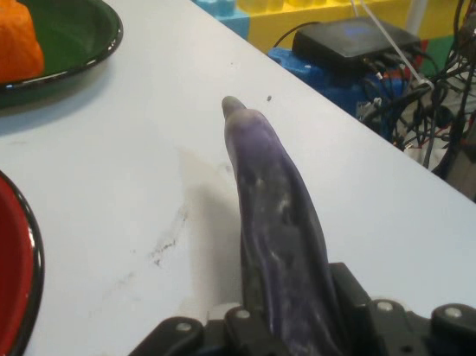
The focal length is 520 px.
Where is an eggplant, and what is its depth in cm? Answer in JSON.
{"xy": [281, 251], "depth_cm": 17.9}
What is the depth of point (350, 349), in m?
0.153
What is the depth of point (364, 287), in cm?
25.8
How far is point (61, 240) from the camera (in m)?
0.264
